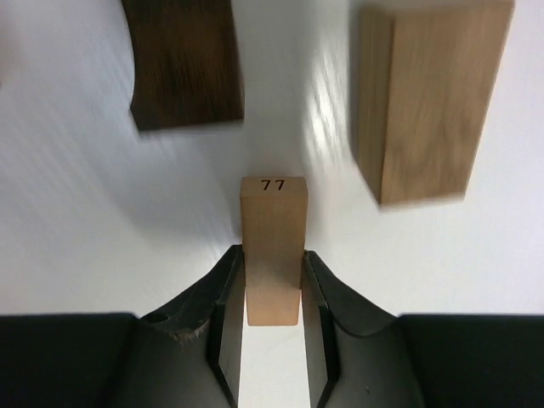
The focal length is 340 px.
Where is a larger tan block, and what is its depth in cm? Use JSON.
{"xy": [426, 101], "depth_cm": 9.3}
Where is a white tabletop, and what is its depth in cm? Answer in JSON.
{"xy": [68, 195], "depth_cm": 13.6}
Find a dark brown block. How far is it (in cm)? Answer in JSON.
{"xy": [183, 64], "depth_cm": 8.9}
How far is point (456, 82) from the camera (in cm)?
9.0
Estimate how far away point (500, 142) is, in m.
0.14
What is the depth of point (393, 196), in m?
0.11
